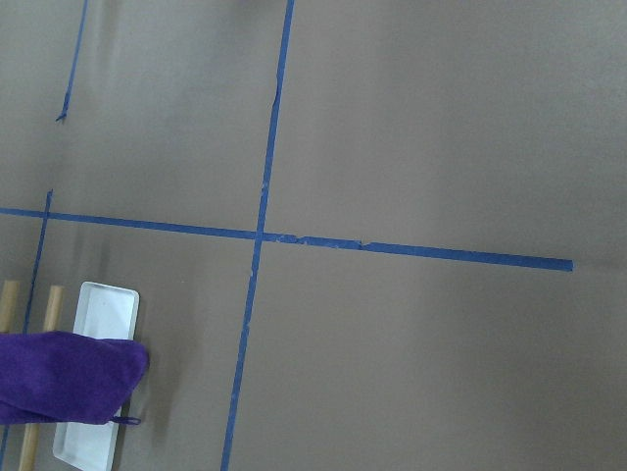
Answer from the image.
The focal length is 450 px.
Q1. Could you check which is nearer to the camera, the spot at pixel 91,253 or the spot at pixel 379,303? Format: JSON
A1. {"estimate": "spot at pixel 379,303"}

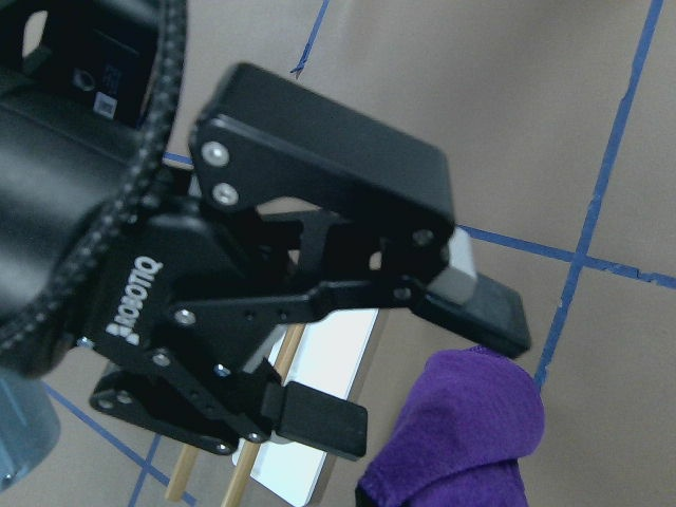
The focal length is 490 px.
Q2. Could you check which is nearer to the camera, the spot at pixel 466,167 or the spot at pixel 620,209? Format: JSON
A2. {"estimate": "spot at pixel 620,209"}

